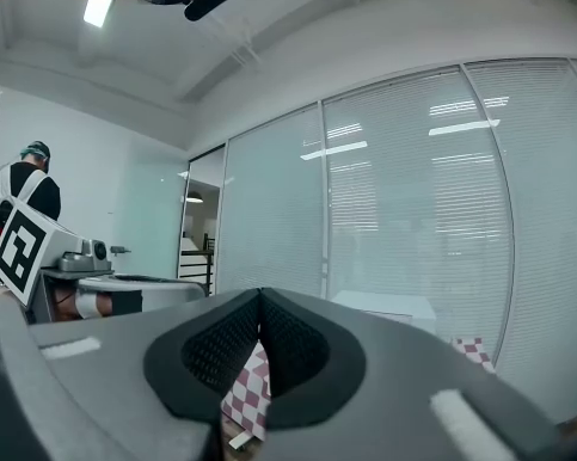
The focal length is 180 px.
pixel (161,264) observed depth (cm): 219.7
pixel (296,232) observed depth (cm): 138.8
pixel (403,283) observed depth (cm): 100.2
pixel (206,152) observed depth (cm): 216.2
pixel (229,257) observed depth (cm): 176.1
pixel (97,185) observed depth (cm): 141.1
